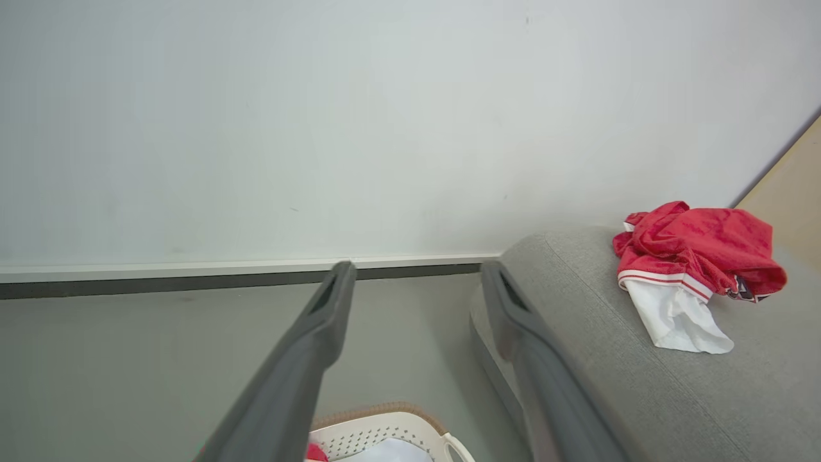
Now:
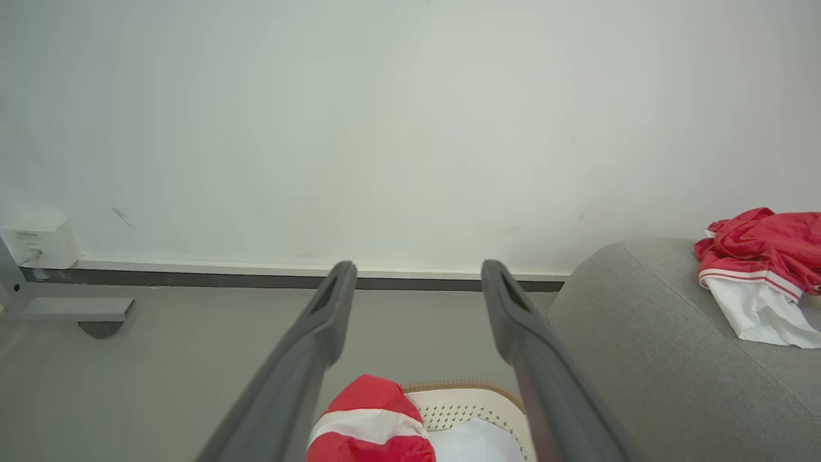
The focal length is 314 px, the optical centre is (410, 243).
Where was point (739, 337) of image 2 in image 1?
[655, 345]
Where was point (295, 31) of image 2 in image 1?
out of view
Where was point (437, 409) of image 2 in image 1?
[346, 438]
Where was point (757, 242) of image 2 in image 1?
[674, 241]
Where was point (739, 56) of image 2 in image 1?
[665, 35]
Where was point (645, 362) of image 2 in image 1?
hidden
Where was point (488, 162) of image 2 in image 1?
[406, 138]
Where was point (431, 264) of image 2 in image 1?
[346, 253]
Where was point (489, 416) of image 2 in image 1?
[404, 434]
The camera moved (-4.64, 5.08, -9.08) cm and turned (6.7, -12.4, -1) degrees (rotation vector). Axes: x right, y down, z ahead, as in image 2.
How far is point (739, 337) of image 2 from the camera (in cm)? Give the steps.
Match in image 1: (655, 345)
Lens distortion: too large to triangulate
Depth ~ 37.6 cm
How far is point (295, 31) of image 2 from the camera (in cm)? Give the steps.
Match in image 1: out of view, so can't triangulate
Depth ~ 49.2 cm
